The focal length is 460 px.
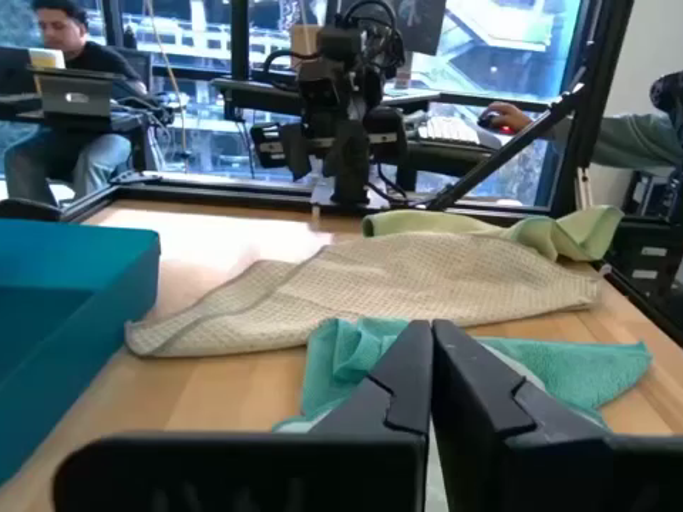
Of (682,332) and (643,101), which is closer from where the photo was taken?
(682,332)

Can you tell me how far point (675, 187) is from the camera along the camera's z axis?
0.759 m

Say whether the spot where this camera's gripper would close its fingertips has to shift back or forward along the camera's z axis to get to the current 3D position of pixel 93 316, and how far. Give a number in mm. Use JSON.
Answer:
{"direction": "forward", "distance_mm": 243}

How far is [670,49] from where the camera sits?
111.51 inches

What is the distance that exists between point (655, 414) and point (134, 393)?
41.0 centimetres

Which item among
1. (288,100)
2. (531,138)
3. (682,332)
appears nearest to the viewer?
(682,332)

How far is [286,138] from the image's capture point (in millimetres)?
564

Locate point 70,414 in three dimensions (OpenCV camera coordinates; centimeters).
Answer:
(-18.5, 10.9, 33.4)

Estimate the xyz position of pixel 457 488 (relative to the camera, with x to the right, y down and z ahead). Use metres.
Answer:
(0.021, 0.042, 0.080)

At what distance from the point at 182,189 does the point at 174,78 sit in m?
2.895

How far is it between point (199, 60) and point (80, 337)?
331.8 cm

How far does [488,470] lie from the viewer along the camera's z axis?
0.064m

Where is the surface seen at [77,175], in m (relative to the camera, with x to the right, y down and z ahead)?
(-1.198, -0.367, 2.234)

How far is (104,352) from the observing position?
1.242 feet

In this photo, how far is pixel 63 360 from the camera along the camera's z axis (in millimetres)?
318

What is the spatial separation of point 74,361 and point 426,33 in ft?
4.309

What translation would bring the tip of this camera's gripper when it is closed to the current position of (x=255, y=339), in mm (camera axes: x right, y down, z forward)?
(-94, 51, 297)

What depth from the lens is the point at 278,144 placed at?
1.908ft

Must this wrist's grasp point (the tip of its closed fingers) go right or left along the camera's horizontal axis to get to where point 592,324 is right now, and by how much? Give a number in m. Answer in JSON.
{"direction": "right", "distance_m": 0.253}

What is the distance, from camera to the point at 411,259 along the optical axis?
0.549m

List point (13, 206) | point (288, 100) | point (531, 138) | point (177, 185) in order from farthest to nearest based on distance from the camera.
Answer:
point (288, 100)
point (177, 185)
point (531, 138)
point (13, 206)

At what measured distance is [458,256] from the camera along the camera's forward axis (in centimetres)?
54.6

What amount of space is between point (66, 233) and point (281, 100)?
2.631 ft

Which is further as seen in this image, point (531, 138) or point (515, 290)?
point (531, 138)

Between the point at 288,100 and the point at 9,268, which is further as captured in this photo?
the point at 288,100

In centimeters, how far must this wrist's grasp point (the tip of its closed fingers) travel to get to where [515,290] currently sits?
44.2

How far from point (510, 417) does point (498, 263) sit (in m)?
0.503
